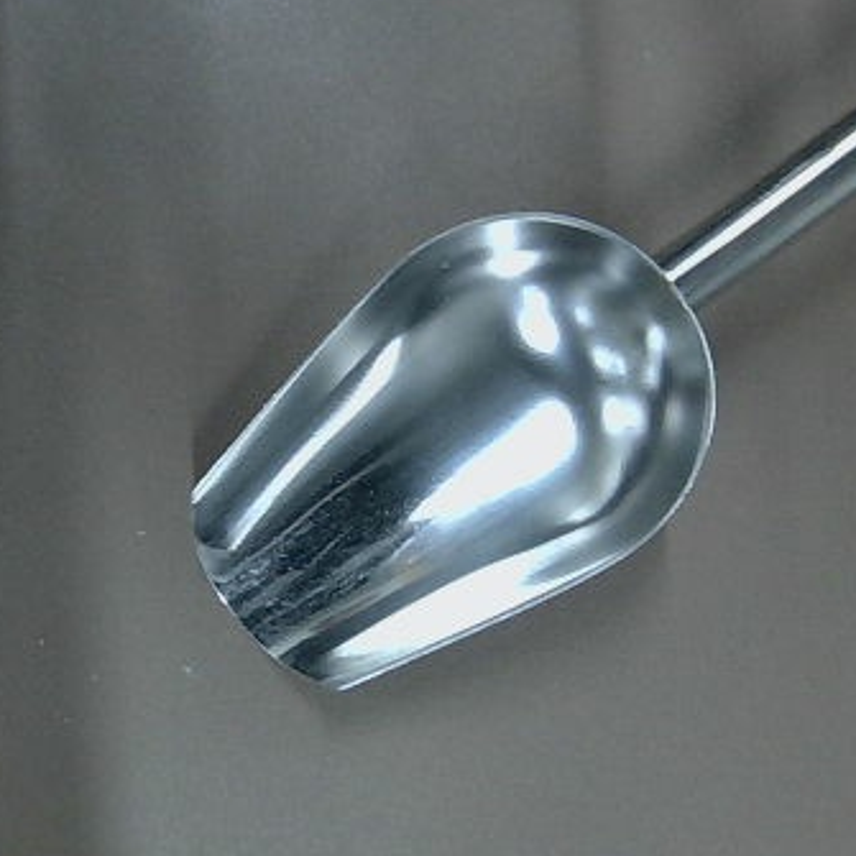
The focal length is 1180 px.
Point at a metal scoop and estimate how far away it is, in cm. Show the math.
Position in the image: (476, 453)
Edge pixels: (547, 216), (686, 494)
Apparent size = sqrt((686 - 547)^2 + (494 - 216)^2) = 311 px
True size ≈ 8.3 cm
Depth = focal length * true size / apparent size = 1180 * 8.3 / 311 = 31.5 cm
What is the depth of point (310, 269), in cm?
35.0
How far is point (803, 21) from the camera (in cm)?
34.9
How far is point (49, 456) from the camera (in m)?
0.35
